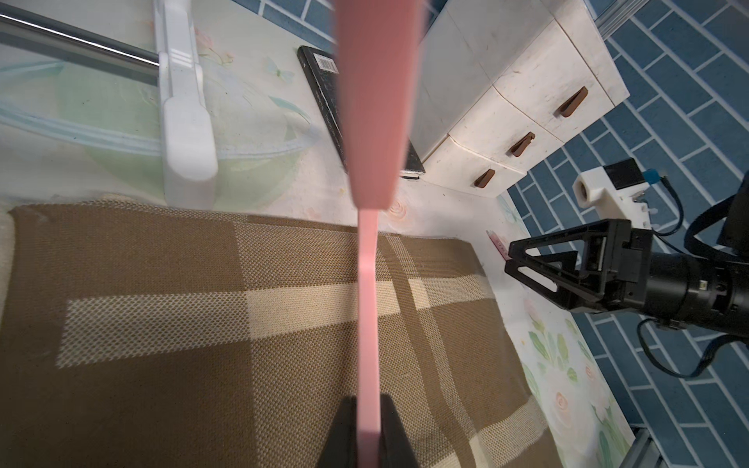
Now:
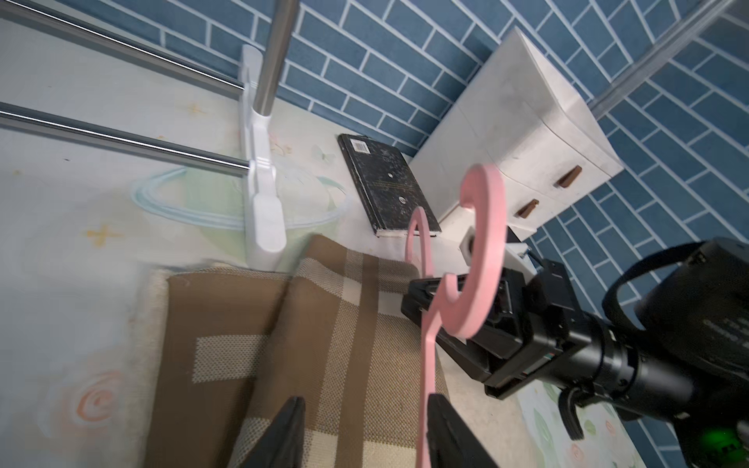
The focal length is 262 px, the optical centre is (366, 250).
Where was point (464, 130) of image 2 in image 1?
[455, 42]
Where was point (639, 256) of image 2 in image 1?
hidden
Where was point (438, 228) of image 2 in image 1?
[421, 169]
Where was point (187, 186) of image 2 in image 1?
[60, 87]
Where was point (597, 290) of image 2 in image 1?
hidden
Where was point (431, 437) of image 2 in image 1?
on the gripper
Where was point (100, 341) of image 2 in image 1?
out of view
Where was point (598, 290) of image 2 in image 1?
hidden
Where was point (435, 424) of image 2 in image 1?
on the gripper
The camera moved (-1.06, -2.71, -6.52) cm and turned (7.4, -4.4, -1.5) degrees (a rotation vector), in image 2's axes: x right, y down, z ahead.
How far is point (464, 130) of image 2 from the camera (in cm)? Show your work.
In image 1: (455, 42)
Lens distortion: small, but non-square pixels can throw off triangulation
Depth by eye ≈ 46.4 cm
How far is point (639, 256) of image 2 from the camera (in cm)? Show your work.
In image 1: hidden, so can't triangulate
Depth by eye ≈ 56.9 cm
